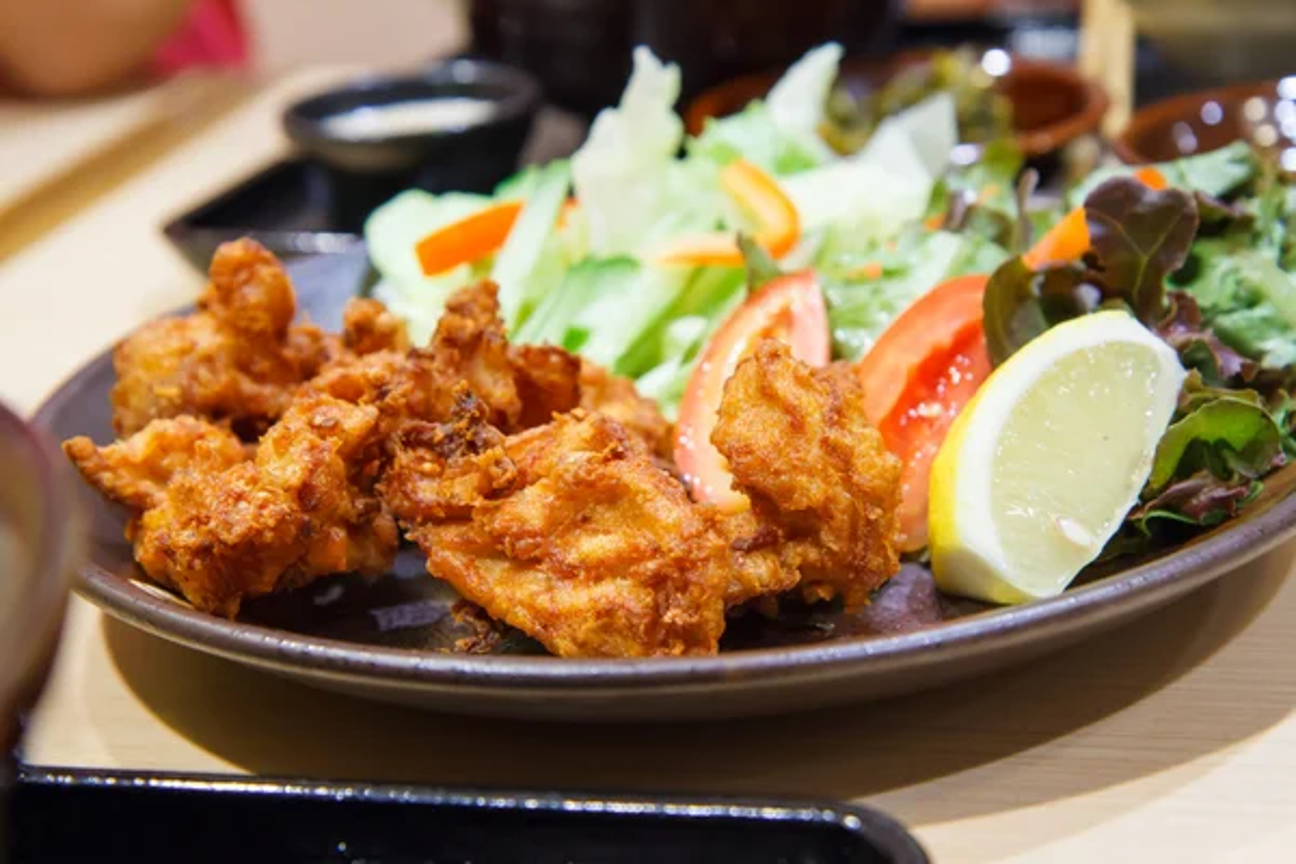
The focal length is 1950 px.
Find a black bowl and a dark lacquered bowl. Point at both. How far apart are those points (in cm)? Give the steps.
Black bowl: pixel (422, 147), depth ≈ 55.5 cm
Dark lacquered bowl: pixel (1018, 81), depth ≈ 60.1 cm
Offset across the image ≈ 18.1 cm
Depth offset = 60.1 - 55.5 = 4.6 cm
Straight-line distance = √(offset across the image² + depth offset²) = √(18.1² + 4.6²) = 18.7 cm
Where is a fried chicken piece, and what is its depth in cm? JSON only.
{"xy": [567, 536], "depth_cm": 33.3}
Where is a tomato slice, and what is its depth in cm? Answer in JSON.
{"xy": [925, 385], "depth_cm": 38.8}
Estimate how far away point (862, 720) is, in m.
0.338
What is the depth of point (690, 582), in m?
0.325
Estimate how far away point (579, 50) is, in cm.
64.2
